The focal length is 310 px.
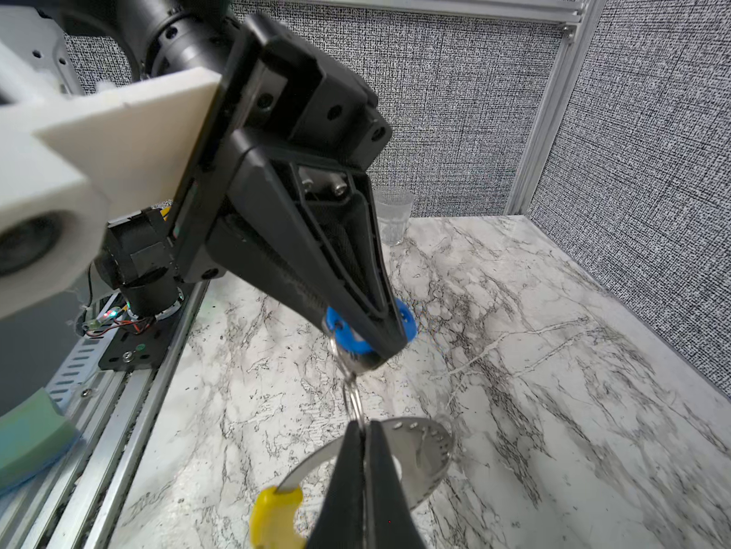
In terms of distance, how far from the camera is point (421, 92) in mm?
646

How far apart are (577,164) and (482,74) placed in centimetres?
27.3

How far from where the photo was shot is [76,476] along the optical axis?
30.7cm

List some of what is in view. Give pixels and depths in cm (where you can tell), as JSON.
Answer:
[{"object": "small ring", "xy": [352, 399]}, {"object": "blue key", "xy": [342, 332], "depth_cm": 11.0}]

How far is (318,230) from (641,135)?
683 mm

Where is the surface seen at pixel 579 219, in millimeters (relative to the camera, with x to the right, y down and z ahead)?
(460, -111, 651)

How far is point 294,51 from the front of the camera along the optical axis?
9.7cm

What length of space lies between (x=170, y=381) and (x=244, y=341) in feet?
0.311

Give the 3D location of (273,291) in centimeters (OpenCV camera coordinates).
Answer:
(-3.6, 0.6, 12.0)

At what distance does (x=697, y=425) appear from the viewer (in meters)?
0.372

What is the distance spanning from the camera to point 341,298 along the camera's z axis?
109 mm

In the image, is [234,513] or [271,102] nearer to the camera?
[271,102]

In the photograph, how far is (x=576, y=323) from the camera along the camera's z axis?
493 mm

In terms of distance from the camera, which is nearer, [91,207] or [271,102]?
[91,207]

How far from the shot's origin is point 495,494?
1.011ft

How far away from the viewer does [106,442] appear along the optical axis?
32.5cm

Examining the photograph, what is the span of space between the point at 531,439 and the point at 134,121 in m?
0.423

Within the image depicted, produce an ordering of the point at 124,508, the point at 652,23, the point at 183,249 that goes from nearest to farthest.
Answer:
the point at 183,249
the point at 124,508
the point at 652,23
